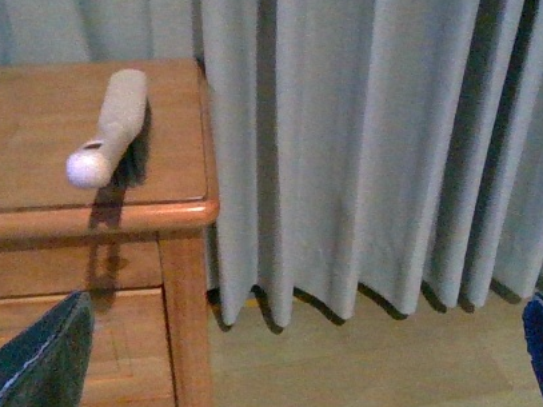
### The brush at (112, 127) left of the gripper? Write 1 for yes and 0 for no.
1

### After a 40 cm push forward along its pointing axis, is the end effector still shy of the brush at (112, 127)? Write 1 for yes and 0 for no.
0

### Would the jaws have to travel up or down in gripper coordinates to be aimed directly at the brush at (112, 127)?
down

